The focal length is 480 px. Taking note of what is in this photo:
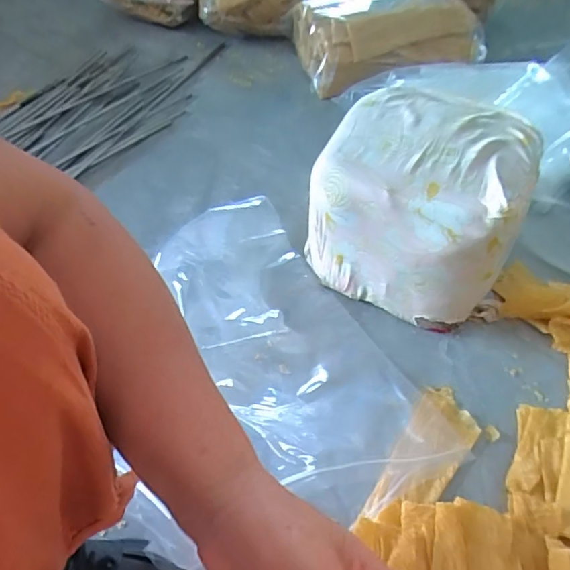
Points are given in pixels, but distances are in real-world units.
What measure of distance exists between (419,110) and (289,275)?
314 millimetres

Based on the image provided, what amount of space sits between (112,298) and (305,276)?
1.701 ft

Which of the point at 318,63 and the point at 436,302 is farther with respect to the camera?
the point at 318,63

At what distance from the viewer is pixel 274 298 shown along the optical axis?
739 millimetres

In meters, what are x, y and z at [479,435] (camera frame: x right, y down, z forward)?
(0.241, 0.187, 0.593)

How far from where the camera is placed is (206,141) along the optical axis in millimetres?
1029

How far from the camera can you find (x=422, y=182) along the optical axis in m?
0.589

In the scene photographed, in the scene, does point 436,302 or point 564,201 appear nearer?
point 436,302

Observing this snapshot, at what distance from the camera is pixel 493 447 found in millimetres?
585

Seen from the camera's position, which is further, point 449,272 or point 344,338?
point 344,338

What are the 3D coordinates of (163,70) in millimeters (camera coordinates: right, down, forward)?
(-308, -545, 1216)

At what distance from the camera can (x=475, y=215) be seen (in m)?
0.549

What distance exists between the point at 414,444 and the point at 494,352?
0.207m

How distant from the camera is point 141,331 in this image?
0.882ft

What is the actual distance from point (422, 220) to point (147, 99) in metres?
0.778

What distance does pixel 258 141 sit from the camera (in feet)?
3.382

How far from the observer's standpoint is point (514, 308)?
26.93 inches

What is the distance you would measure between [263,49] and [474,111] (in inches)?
28.03

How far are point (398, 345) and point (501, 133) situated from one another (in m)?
0.326

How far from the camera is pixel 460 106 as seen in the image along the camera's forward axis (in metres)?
0.713

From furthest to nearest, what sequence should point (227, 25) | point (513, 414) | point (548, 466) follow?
point (227, 25) → point (513, 414) → point (548, 466)

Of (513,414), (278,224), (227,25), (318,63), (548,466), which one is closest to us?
(548,466)

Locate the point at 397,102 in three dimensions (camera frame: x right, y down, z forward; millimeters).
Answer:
(167, -271, 708)
